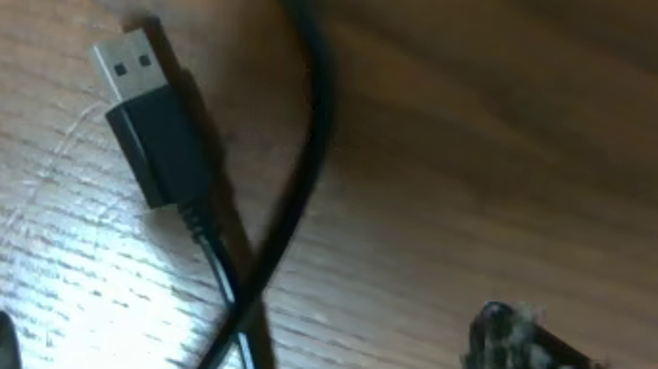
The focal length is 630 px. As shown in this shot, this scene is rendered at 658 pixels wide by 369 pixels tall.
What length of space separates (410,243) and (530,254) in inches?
0.92

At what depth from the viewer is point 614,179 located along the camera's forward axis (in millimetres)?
130

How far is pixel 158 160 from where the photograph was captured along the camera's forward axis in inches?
4.50

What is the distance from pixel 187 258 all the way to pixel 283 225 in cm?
2.1

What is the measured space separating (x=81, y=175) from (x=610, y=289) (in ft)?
0.358

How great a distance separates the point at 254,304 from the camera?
0.427 ft

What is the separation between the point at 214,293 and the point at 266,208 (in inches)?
0.84

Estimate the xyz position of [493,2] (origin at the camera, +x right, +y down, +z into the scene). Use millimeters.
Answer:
(31, -35, 123)

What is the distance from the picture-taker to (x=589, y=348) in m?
0.136

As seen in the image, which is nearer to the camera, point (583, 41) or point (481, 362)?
point (481, 362)

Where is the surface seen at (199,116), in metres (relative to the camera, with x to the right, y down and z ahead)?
(-0.027, -0.014, 0.124)

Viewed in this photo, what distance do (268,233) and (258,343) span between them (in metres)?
0.024

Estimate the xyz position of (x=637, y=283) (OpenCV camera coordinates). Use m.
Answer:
(0.060, 0.019, 0.134)

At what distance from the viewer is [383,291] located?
0.434 ft

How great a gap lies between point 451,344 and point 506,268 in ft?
0.064

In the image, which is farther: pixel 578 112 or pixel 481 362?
pixel 578 112

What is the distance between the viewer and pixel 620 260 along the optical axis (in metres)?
0.133

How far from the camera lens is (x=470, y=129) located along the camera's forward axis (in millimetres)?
127

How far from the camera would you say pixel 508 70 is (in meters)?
0.125

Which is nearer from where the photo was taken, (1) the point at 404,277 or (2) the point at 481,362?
(2) the point at 481,362

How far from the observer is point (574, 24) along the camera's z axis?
12.4 cm
